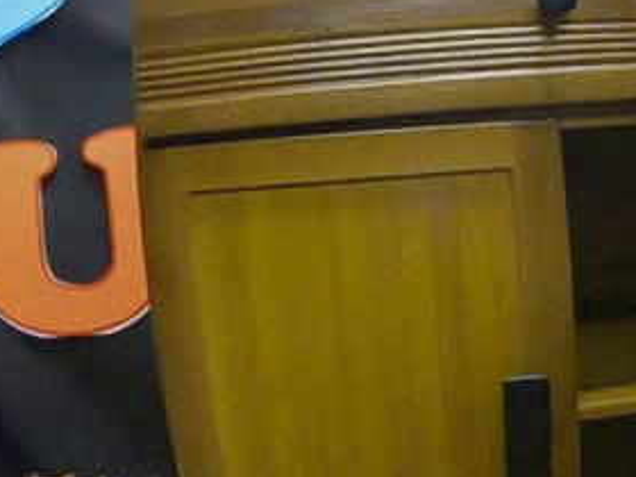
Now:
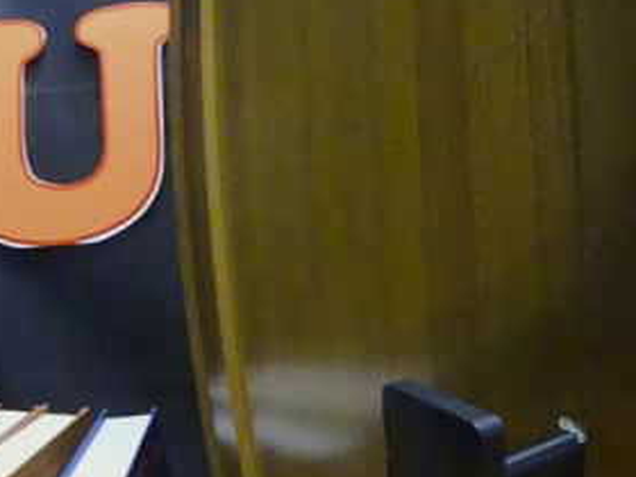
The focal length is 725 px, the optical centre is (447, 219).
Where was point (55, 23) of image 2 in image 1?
[64, 144]
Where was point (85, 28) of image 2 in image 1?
[90, 149]
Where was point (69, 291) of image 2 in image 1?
[91, 376]
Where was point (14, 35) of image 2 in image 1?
[29, 153]
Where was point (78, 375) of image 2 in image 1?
[100, 448]
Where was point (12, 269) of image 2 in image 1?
[41, 355]
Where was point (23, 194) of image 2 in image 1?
[46, 292]
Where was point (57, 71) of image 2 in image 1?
[69, 186]
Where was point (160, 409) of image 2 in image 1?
out of view
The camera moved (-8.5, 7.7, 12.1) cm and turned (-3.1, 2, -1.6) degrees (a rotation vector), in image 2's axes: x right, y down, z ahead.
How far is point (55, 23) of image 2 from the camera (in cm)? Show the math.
Match in image 1: (64, 144)
Lens distortion: too large to triangulate
Depth by eye ≈ 71.7 cm
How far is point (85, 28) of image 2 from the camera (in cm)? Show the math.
Match in image 1: (90, 149)
Lens distortion: too large to triangulate
Depth by eye ≈ 71.9 cm
